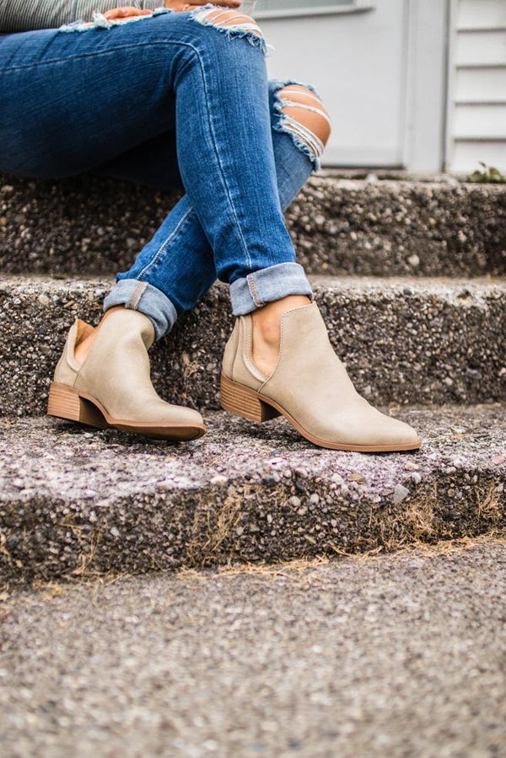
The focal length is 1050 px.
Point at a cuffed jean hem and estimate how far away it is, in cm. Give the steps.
Location: (268, 287)
Edge pixels: (230, 299), (305, 275)
Apparent size = sqrt((305 - 230)**2 + (299 - 275)**2) = 79 px
True size ~ 9.8 cm
Distance from the camera = focal length * true size / apparent size = 1050 * 9.8 / 79 = 130.3 cm
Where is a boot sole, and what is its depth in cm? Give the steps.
Location: (273, 409)
Edge pixels: (221, 394), (418, 448)
Apparent size = sqrt((418 - 221)**2 + (448 - 394)**2) = 204 px
True size ~ 26.4 cm
Distance from the camera = focal length * true size / apparent size = 1050 * 26.4 / 204 = 135.9 cm
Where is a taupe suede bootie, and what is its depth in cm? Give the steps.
Location: (307, 389)
Edge pixels: (229, 340), (415, 448)
Apparent size = sqrt((415 - 229)**2 + (448 - 340)**2) = 215 px
True size ~ 27.0 cm
Distance from the camera = focal length * true size / apparent size = 1050 * 27.0 / 215 = 131.9 cm
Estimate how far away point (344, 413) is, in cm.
130.6
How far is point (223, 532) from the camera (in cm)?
122.1
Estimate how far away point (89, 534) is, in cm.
118.3
